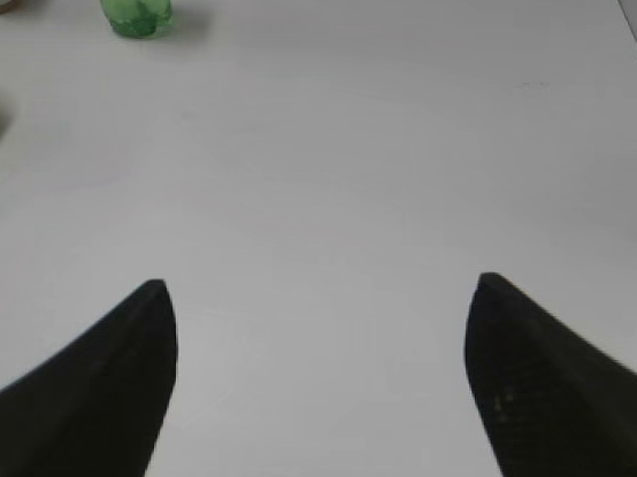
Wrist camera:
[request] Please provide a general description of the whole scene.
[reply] The photograph shows a largely bare, pale grey surface, with two dark gripper fingers entering from the lower left and lower right. A green object stands at the top towards the left, and portions of other items are cut off at the left edge and upper-left corner.
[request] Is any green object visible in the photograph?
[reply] Yes, there is.
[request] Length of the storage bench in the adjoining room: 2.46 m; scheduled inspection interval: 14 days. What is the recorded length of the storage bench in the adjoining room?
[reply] The recorded length of the storage bench is 2.46 m.
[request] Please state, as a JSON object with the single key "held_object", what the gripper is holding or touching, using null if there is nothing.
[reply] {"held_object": null}
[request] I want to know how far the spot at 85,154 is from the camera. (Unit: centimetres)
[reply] About 42.8 cm
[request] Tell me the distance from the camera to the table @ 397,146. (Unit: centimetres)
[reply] About 44.4 cm
